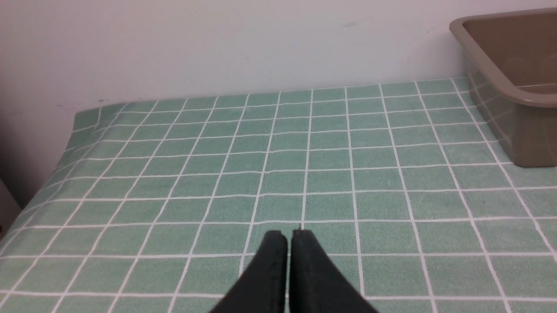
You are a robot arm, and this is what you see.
Okay, how far behind the surface at (488, 227) does the surface at (156, 159) sit?
136 mm
If I'm looking through this camera, how far away is the surface at (511, 178)?
372 mm
Work out how far the surface at (156, 159) is from the surface at (251, 98).
170 mm
